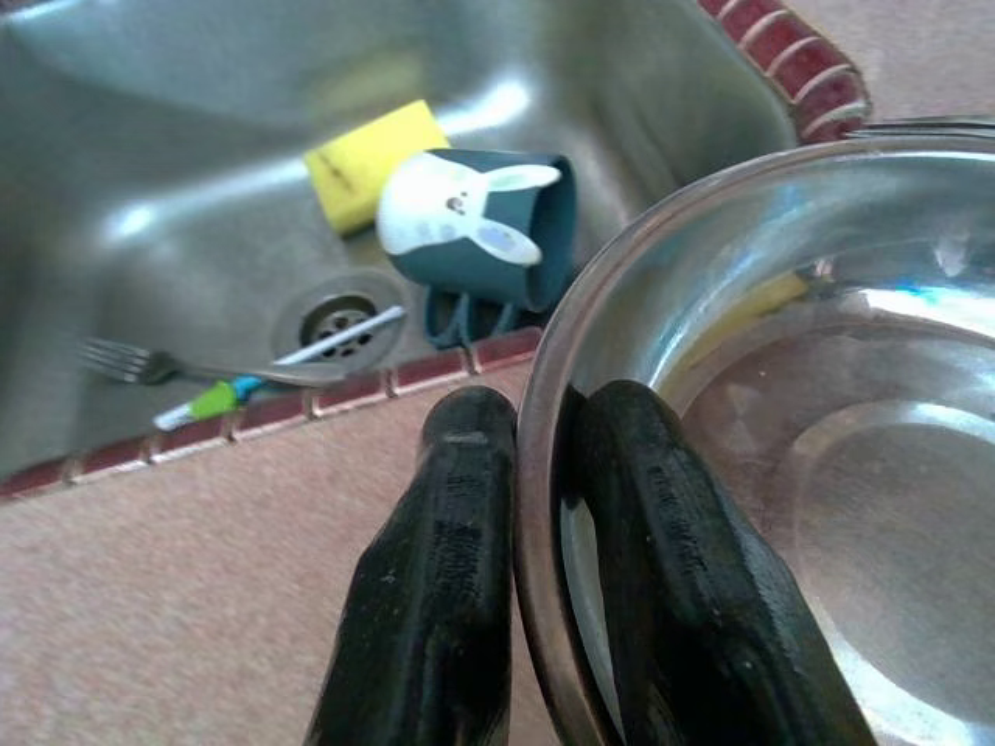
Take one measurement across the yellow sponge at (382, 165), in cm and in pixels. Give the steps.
Real size ~ 9.2 cm
Opposite edges: (320, 197), (443, 135)
Apparent size = sqrt((443 - 320)**2 + (197 - 135)**2) = 138 px
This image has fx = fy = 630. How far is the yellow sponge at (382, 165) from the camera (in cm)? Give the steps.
Distance from the camera = focal length * real size / apparent size = 630 * 9.2 / 138 = 42.0 cm
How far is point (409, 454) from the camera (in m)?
0.139
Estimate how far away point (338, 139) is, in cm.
42.4
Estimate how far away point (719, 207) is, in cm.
12.4
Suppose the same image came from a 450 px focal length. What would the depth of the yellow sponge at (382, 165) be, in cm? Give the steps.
Distance from the camera = focal length * real size / apparent size = 450 * 9.2 / 138 = 30.0 cm
